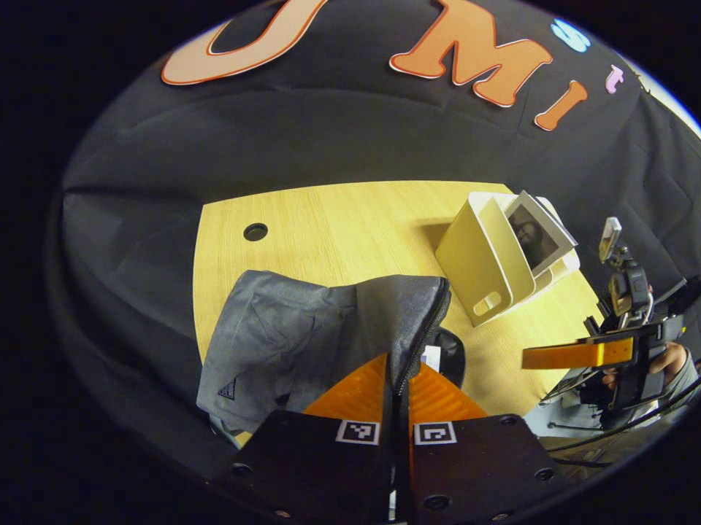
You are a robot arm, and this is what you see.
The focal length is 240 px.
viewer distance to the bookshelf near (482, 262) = 393 mm
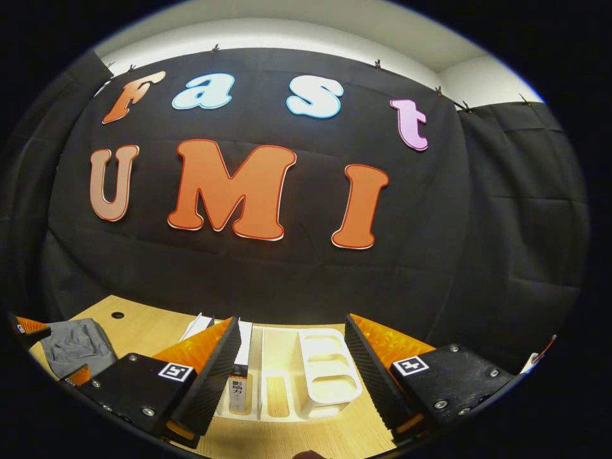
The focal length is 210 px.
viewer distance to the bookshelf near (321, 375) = 267 mm
